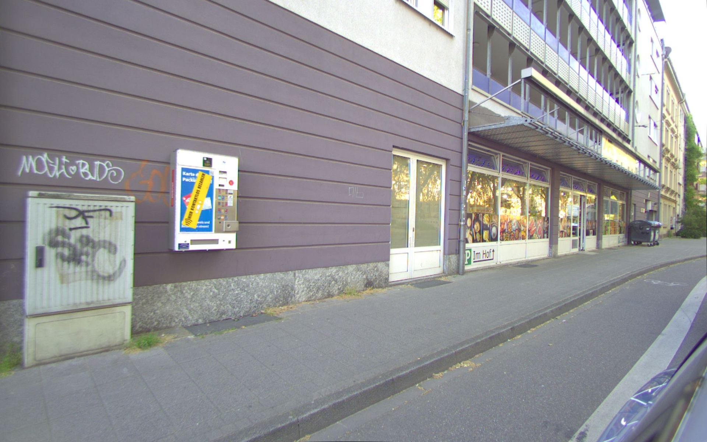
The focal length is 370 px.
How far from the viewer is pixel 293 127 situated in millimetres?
5070

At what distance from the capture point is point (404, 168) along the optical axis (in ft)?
23.0

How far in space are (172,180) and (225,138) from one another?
2.63ft

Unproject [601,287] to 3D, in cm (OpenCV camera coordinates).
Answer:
(525, 142, 759)

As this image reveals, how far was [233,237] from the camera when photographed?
4.20 m

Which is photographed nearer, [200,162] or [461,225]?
[200,162]

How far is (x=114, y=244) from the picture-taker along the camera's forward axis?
3.35m

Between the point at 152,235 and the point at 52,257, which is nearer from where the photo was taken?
the point at 52,257

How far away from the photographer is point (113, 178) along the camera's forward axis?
3.62 metres

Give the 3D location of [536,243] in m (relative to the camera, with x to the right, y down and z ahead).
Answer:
(5.95, 0.81, 11.61)

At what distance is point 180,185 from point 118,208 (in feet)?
2.03

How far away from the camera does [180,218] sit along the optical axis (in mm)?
3796

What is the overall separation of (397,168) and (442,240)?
2076mm

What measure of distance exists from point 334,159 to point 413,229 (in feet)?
8.01

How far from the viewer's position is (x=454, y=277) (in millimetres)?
7655

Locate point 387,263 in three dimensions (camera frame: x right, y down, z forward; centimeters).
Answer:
(69, 79, 650)

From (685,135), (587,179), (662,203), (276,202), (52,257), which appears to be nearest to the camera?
(52,257)

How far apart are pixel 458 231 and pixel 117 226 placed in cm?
663

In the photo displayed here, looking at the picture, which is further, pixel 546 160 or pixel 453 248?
pixel 546 160

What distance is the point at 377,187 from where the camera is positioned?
6.28 metres

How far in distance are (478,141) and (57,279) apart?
8403 millimetres

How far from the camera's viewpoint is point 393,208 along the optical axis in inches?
271

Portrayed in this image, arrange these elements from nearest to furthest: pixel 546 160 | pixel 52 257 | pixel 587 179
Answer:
pixel 52 257 < pixel 546 160 < pixel 587 179
